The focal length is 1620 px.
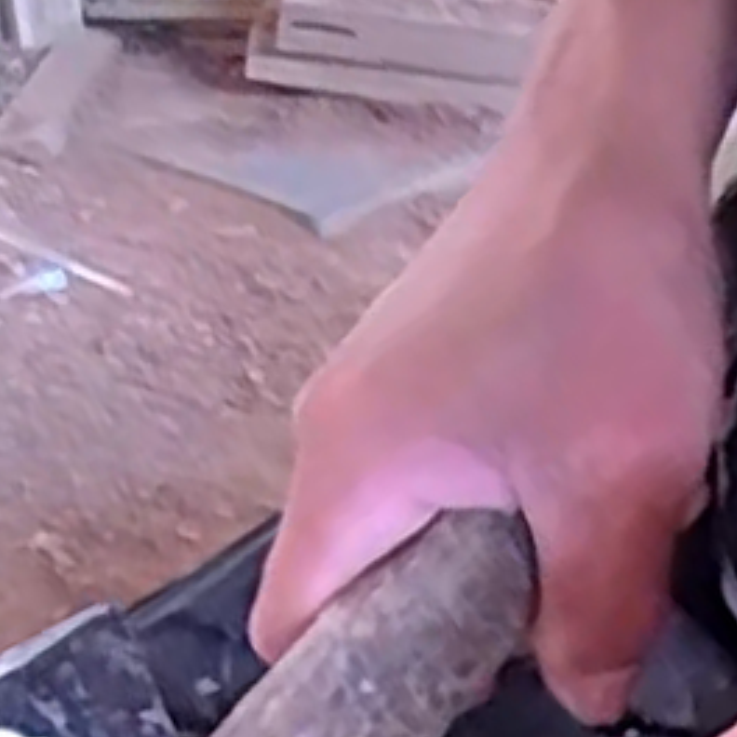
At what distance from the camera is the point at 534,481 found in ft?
1.046

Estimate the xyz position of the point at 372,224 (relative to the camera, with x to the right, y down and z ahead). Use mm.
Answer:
(5, -190, 2136)

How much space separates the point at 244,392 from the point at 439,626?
5.119ft

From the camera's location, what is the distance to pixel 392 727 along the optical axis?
29.9 centimetres

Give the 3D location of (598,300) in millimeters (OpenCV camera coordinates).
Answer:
(44, -14, 317)

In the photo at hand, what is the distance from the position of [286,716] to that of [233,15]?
2.514 meters

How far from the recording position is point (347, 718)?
29.5 cm

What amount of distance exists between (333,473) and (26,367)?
1.512 metres

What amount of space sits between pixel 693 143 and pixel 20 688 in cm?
17.0

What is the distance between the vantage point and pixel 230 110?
2.466m

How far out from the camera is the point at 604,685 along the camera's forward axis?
0.337 m

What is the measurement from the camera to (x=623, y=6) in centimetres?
34.1

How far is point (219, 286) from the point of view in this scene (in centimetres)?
205.3

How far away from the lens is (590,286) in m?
0.317

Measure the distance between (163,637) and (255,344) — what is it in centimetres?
137.7

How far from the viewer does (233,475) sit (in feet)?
5.525

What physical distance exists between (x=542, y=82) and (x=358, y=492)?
97 millimetres

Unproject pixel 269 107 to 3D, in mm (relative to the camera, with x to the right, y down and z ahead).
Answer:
(-153, -404, 2484)
